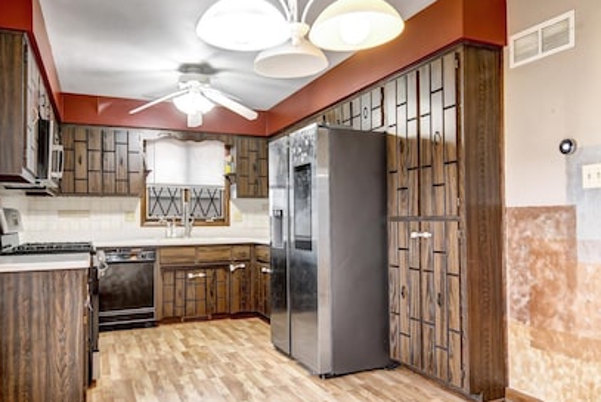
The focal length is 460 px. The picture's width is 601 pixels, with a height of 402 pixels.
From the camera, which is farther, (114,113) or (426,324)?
(114,113)

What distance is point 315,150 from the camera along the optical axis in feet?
11.4

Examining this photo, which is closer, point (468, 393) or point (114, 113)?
point (468, 393)

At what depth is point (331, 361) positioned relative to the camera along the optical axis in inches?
132

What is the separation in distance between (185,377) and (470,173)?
240 centimetres

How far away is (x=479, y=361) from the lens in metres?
2.90

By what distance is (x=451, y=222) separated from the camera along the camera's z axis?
2996mm

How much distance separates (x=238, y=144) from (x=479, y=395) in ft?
13.0

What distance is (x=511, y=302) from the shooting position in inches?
116

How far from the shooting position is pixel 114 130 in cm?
523

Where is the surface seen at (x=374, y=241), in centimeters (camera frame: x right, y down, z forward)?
(56, 31, 359)

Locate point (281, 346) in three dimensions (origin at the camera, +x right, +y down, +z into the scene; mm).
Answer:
(-168, 1219, 3919)

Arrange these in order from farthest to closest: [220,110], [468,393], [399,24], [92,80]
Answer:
[220,110]
[92,80]
[468,393]
[399,24]

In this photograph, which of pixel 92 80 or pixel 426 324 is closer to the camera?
pixel 426 324

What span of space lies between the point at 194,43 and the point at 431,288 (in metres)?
2.57

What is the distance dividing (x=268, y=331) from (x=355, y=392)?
178 centimetres

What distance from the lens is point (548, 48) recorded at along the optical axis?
2.73 m

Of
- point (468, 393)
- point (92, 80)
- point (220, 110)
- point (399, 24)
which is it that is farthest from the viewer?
point (220, 110)

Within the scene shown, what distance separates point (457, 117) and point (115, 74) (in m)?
3.19

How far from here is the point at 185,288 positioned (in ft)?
16.6

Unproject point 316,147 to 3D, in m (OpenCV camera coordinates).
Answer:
(0.11, -0.40, 3.45)

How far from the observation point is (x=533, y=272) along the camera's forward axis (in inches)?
111

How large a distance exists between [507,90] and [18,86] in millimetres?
2923
